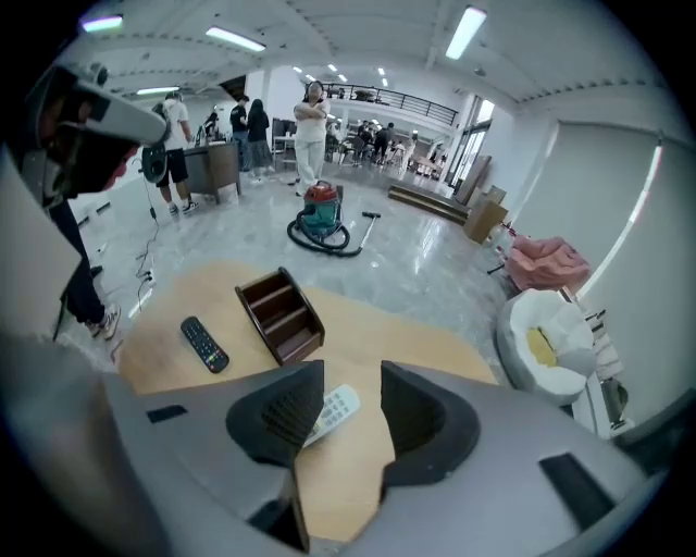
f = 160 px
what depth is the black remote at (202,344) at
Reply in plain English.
From the viewpoint of this photo, the black remote at (202,344) is 26.2 cm away.

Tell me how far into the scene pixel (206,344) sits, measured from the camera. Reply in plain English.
The camera is separated from pixel (206,344) by 26.4 cm.

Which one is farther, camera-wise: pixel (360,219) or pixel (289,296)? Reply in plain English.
In terms of distance to the camera, between pixel (360,219) and pixel (289,296) the larger belongs to pixel (360,219).

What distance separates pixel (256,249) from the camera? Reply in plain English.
The distance from the camera to pixel (256,249) is 121.6 cm.

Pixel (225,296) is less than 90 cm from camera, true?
Yes

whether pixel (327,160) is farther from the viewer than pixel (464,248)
Yes

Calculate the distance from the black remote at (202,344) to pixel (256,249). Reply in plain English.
distance from the black remote at (202,344) to pixel (256,249) is roughly 112.3 cm

